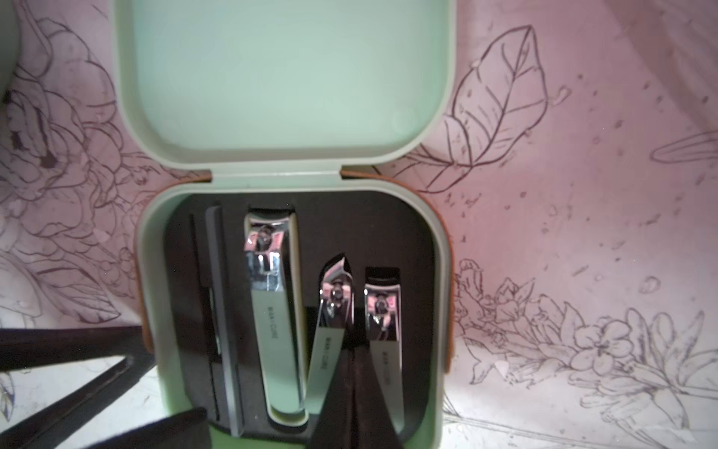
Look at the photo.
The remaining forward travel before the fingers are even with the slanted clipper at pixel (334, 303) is 0.6 centimeters.
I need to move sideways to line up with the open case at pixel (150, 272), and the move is 7.5 centimeters to the left.
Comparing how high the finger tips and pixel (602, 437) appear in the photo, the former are higher.
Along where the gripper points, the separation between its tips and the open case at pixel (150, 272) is 1.1 centimeters.
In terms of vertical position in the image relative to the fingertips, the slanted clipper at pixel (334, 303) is further up.
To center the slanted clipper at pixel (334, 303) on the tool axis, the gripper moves 0.8 centimeters to the left and 2.2 centimeters up.
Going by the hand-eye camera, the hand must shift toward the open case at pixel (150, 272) up.
